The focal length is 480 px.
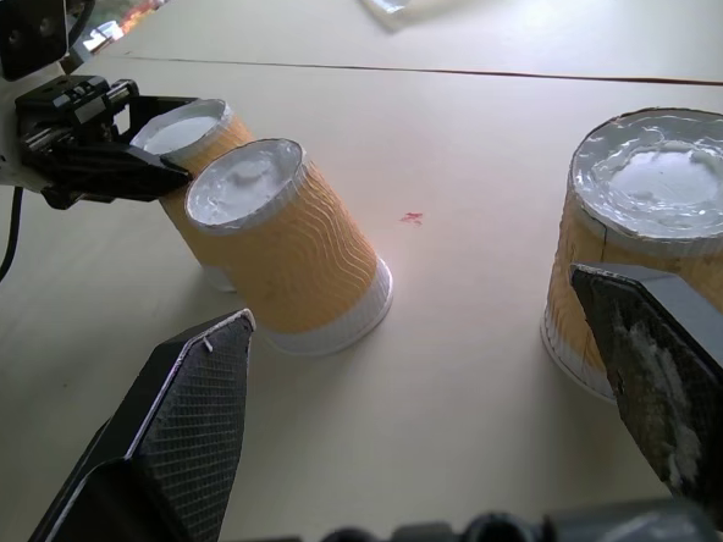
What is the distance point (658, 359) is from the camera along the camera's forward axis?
0.07 metres

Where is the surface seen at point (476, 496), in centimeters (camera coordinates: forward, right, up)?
(17.8, 4.3, -8.4)

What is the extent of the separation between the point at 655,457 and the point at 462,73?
32.4 cm

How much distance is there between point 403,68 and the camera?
1.222ft

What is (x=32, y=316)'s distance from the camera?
1.027 feet

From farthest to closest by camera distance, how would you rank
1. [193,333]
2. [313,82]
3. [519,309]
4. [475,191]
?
[313,82]
[475,191]
[519,309]
[193,333]

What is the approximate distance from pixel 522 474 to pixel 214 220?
0.15 metres

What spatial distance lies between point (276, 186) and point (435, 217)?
0.11 m

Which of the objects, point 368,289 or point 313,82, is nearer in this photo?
point 368,289

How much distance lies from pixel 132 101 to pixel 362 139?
0.14 meters

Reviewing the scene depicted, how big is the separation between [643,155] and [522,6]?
1.007 feet

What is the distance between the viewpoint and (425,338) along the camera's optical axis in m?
0.23

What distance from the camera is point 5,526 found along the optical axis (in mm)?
224

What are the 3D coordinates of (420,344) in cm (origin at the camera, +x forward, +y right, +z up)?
(22.4, 2.8, -3.5)

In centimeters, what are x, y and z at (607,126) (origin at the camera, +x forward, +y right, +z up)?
(14.8, 7.6, 4.5)

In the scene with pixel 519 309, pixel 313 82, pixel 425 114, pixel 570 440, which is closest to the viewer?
pixel 570 440

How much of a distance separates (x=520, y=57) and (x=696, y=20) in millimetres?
115

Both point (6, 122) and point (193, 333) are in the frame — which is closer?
point (193, 333)

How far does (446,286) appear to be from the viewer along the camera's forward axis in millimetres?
240

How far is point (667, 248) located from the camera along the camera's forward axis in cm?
12.0

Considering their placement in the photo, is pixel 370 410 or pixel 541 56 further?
pixel 541 56

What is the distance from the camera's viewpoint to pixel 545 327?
0.677ft

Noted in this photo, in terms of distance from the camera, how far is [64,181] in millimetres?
242
